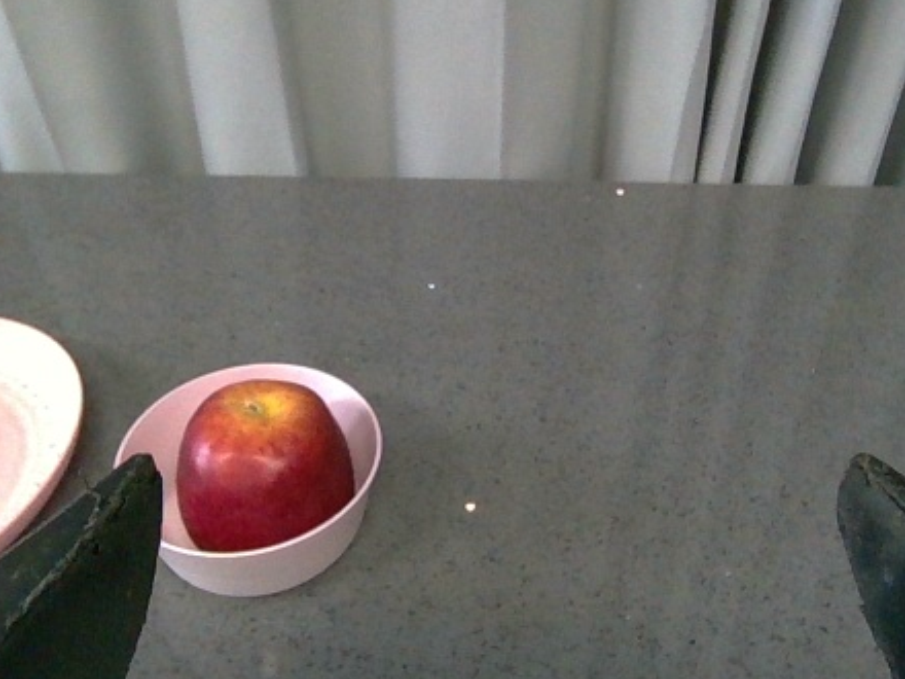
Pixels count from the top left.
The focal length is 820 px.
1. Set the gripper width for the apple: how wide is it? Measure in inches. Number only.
3.0
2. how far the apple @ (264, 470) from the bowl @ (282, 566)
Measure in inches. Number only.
1.8
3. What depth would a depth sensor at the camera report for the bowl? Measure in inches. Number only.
13.9
